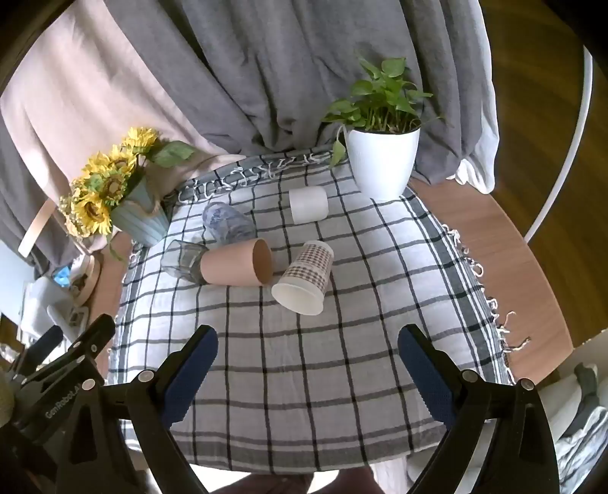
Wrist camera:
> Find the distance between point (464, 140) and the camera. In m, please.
roughly 0.354 m
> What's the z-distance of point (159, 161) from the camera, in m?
roughly 0.397 m
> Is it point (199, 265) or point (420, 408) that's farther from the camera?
point (199, 265)
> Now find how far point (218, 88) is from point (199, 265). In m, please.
roughly 0.351 m
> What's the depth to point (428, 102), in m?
roughly 0.338 m
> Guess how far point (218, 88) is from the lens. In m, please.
roughly 0.346 m
